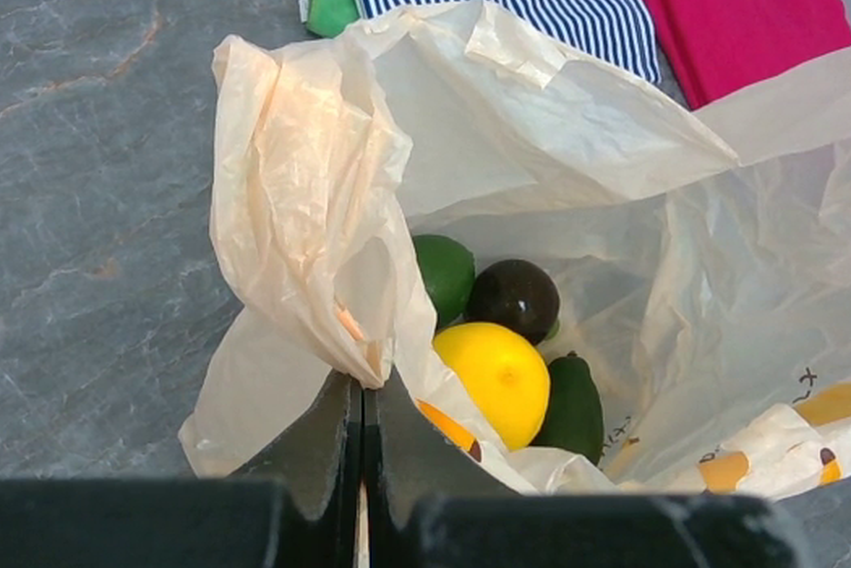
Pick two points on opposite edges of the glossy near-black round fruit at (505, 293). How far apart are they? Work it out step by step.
Real size ≈ 5.8 cm
Edge pixels: (475, 282), (557, 313)
Apparent size = √((557 − 475)² + (313 − 282)²) = 88 px
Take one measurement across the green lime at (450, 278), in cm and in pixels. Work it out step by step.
Real size ≈ 5.5 cm
Edge pixels: (438, 235), (461, 313)
Apparent size = √((461 − 438)² + (313 − 235)²) = 81 px
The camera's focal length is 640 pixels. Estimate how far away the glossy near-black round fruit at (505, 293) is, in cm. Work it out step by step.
Depth = focal length × real size ÷ apparent size = 640 × 5.8 ÷ 88 = 42.2 cm
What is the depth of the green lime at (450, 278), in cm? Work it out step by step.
Depth = focal length × real size ÷ apparent size = 640 × 5.5 ÷ 81 = 43.5 cm
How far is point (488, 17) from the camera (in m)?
0.222
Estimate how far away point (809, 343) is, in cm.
28.7
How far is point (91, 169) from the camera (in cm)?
44.7
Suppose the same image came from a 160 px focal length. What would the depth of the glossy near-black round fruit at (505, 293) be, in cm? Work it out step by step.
Depth = focal length × real size ÷ apparent size = 160 × 5.8 ÷ 88 = 10.5 cm
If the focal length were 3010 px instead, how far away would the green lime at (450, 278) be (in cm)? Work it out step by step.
Depth = focal length × real size ÷ apparent size = 3010 × 5.5 ÷ 81 = 204.4 cm
